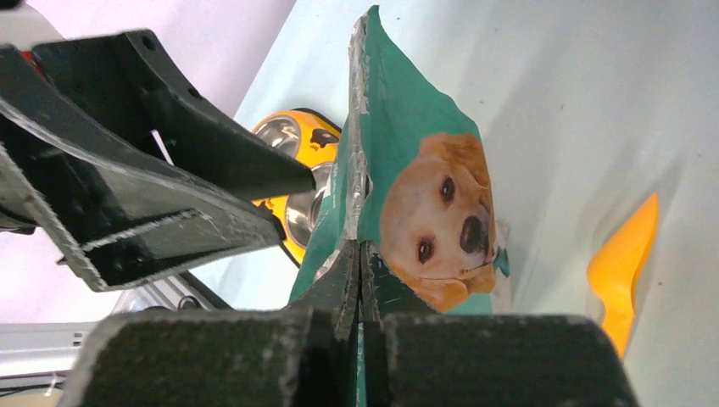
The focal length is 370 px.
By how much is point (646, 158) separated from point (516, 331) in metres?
0.482

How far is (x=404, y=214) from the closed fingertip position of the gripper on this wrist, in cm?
4.1

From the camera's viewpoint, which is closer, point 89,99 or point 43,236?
point 89,99

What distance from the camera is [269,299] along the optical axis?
59.8cm

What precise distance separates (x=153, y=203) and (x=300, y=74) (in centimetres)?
65.1

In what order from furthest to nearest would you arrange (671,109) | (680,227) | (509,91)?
(509,91)
(671,109)
(680,227)

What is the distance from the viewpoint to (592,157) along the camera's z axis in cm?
43.0

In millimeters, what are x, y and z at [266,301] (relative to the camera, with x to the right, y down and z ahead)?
(-158, 159, 600)

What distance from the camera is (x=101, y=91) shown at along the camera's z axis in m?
0.174

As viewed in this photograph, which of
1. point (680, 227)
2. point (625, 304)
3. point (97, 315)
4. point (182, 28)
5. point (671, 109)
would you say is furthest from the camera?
point (97, 315)

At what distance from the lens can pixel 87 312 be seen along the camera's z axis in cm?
77.0

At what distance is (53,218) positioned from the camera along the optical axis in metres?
0.141

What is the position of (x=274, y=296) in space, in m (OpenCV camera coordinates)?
(-0.144, 0.149, 0.595)

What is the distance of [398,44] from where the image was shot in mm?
638

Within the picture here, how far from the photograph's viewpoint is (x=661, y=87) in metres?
0.418

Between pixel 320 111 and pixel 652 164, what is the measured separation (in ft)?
1.651

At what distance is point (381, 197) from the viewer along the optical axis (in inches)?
6.87

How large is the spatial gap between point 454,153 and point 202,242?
135 mm

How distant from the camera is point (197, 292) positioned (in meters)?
0.685

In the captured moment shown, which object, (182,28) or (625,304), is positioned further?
(182,28)

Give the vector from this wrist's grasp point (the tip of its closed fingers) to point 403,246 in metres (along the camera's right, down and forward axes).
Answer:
(0.021, 0.004, 0.034)

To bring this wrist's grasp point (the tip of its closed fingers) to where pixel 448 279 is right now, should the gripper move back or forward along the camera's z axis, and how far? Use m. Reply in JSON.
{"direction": "forward", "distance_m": 0.049}

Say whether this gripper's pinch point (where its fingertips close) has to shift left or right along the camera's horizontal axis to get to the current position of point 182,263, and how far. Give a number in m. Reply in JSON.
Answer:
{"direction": "left", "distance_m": 0.079}

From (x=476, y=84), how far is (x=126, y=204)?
0.502 m

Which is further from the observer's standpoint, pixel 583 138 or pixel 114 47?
pixel 583 138

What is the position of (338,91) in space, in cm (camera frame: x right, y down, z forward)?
(-4.4, -20.9, 67.3)

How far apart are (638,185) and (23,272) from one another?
3.173 feet
